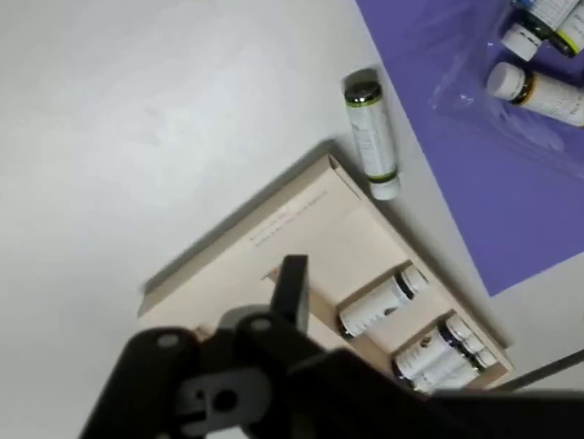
Quick one: depth of the tray?
[A] 118 mm
[B] 205 mm
[C] 357 mm

C

Determine the physical width of the small white-labelled bottle.
[A] 37 mm
[B] 55 mm
[C] 25 mm
[D] 82 mm

C

What's the camera's distance to the pale table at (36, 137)?
[A] 316 mm
[B] 84 mm
[C] 43 mm
[D] 163 mm

A

Estimate how far from the lens the small white-labelled bottle is.
[A] 333 mm
[B] 609 mm
[C] 2030 mm
[D] 1112 mm

A

